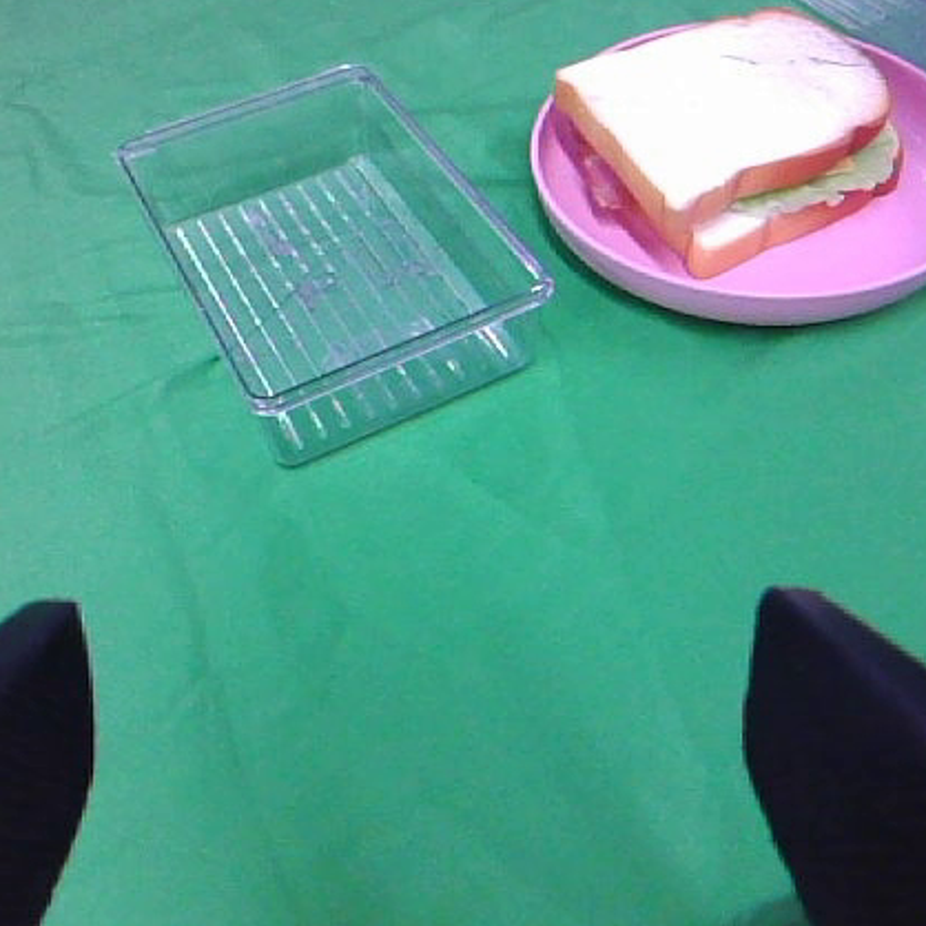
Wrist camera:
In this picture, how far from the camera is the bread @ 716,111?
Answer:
50.3 cm
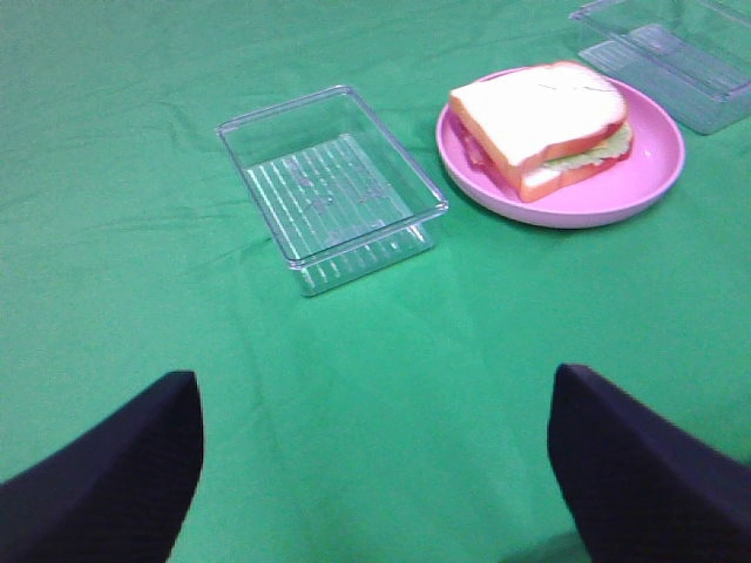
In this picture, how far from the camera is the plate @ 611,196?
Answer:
49.8 cm
